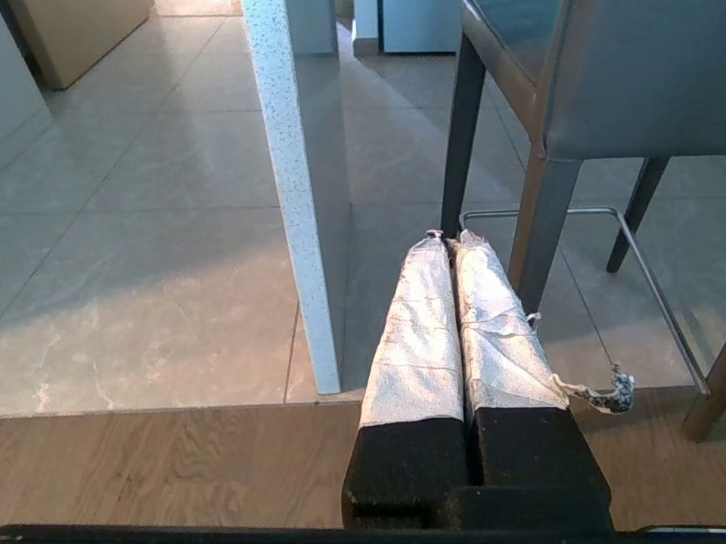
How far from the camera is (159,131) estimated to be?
170.6 cm

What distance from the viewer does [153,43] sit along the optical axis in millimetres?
2392

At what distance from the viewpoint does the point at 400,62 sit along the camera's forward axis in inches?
84.14

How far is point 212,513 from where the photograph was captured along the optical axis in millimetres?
750

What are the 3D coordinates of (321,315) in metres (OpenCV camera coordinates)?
(-0.061, 0.066, 0.748)

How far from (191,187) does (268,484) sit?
934mm

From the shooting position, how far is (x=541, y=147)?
1.444ft

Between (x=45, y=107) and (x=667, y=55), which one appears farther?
(x=45, y=107)

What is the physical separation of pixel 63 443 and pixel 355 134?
1199 mm

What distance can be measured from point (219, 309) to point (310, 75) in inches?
23.66

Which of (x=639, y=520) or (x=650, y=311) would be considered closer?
(x=639, y=520)

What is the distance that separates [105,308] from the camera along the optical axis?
1080 mm

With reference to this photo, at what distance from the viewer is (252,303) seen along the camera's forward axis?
1072 millimetres

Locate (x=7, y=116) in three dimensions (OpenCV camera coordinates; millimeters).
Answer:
(-1069, -470, 1567)

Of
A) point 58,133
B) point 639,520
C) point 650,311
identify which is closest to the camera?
point 639,520

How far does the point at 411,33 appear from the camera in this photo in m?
2.074

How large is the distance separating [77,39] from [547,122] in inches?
87.72

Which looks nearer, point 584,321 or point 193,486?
point 193,486

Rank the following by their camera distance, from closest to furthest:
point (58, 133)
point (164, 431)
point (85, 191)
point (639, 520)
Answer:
point (639, 520), point (164, 431), point (85, 191), point (58, 133)

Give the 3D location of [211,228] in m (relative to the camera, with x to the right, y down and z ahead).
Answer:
(-0.381, -0.110, 1.280)

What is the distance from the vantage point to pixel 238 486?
77.5 centimetres

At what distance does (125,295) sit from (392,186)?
738 mm

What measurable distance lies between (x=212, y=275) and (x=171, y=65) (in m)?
1.455
